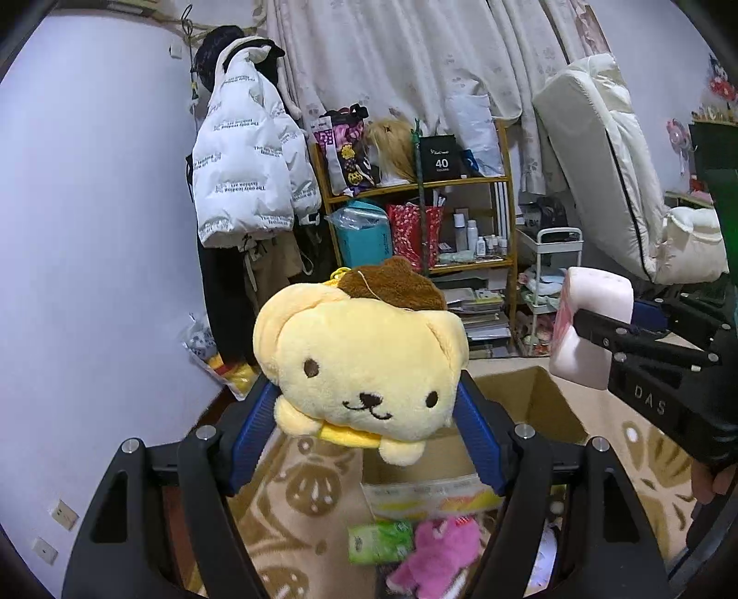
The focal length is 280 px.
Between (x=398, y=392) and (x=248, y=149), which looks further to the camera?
(x=248, y=149)

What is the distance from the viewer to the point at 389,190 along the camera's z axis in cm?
94.8

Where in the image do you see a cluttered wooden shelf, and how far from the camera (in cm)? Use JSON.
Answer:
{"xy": [415, 220], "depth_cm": 96.8}

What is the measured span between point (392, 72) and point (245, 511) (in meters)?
1.445

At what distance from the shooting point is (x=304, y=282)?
1138 millimetres

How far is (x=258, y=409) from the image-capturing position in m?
0.085

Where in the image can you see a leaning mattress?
(599, 161)

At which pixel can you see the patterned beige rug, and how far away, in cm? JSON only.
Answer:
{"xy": [299, 520], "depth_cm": 30.0}

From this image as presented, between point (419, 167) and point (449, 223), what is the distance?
32.7cm

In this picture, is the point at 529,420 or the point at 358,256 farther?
the point at 358,256

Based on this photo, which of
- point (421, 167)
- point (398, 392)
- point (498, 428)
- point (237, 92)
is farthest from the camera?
point (421, 167)

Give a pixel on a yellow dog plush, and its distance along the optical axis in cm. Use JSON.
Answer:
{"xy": [359, 359], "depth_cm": 9.3}

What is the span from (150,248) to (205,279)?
0.265m

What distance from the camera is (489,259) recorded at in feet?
3.384

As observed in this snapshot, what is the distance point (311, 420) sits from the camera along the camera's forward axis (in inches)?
3.89

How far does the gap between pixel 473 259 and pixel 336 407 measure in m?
1.037

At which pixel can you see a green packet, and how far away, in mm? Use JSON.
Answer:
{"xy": [381, 541], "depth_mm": 230}

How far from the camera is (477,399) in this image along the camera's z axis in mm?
88

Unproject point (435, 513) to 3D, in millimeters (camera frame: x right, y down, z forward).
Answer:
(80, 245, 250)

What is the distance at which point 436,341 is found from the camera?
101 mm

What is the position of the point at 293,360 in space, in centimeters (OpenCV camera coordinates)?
(-2.5, 2.0, 9.4)

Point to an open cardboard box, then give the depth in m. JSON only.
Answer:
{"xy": [544, 405], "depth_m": 0.314}

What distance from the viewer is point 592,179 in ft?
2.276
